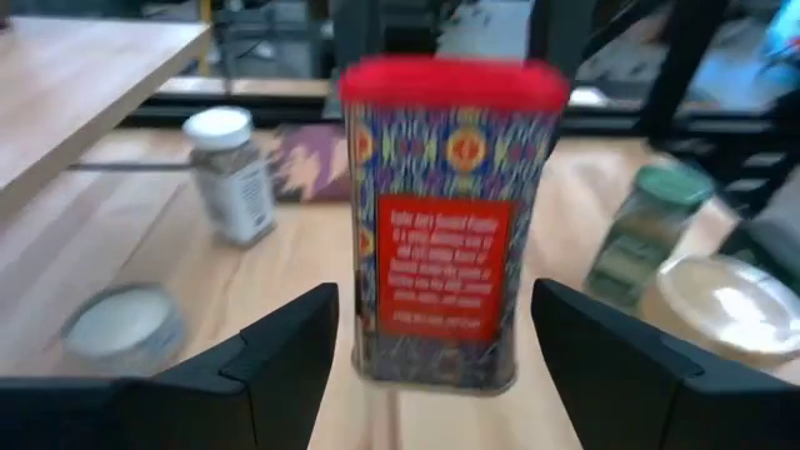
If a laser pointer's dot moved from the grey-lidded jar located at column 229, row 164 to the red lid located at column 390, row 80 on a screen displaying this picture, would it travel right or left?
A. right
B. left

A

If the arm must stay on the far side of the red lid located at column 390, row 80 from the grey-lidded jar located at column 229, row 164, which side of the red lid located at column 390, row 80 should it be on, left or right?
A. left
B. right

B

